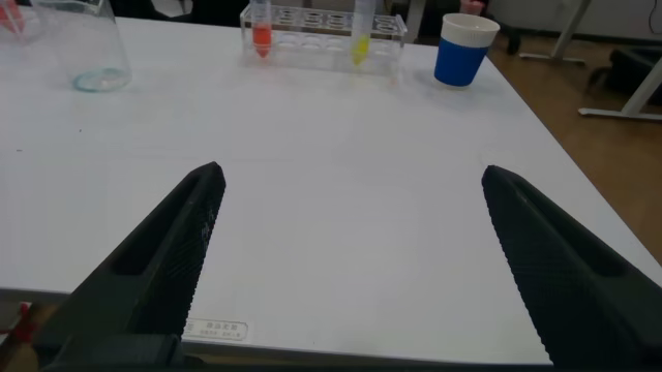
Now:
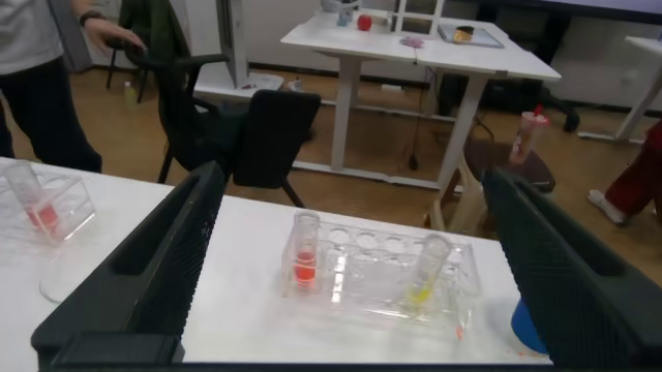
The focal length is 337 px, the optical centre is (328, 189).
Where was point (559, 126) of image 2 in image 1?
[503, 50]
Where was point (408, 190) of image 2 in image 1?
hidden
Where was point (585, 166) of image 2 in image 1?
[525, 80]
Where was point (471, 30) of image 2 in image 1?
out of view
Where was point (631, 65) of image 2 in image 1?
out of view
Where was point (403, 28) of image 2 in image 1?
out of view
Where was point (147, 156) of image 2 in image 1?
hidden
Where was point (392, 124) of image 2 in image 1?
hidden
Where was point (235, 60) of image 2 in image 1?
out of view
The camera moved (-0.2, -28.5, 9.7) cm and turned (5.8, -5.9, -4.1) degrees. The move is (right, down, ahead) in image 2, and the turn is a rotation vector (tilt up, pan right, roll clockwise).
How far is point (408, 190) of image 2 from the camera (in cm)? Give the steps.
In image 1: hidden, so can't triangulate
Depth ≈ 186.0 cm
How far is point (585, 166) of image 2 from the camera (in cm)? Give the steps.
In image 1: (525, 80)
Lens distortion: small
Corrected for the turn = (525, 80) rotated by (-5.8, 5.9, 4.1) degrees = (575, 126)
Disparity in y = 126 - 166 = -40 px
Pixels from centre = 126 - 189 = -63 px
Depth = (focal length * move down - pixels from centre * move ahead) / disparity = (337 * (-28.5) - (-63) * 9.7) / (-40) = (-9604.5 - (-611.1)) / (-40) = -8993.4 / (-40) = 224.8 cm
